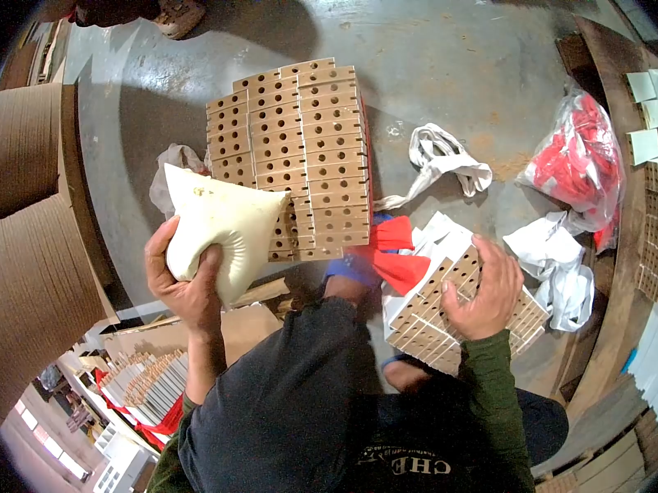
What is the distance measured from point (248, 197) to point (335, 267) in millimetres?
273

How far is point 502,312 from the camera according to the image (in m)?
0.25

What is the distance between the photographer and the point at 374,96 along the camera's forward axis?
384mm

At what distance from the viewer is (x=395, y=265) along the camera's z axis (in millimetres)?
310

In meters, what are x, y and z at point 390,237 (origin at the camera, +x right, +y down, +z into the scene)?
(0.080, -0.011, 0.320)

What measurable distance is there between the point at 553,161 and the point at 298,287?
0.54 m

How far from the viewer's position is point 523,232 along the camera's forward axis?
1.305 feet

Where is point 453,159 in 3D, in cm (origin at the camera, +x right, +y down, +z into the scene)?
(20.1, -14.4, 36.0)

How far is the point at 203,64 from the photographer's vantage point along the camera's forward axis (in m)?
0.40

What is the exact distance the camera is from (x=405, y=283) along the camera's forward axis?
0.31 meters

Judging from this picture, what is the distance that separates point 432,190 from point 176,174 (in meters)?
0.40

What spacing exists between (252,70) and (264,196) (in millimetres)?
360

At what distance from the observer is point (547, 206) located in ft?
1.22

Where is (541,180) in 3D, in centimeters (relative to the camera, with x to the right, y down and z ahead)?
(38.1, -12.4, 32.3)

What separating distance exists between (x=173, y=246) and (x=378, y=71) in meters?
0.42

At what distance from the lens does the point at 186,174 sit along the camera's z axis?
0.17 meters

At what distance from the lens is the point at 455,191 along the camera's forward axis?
412 millimetres
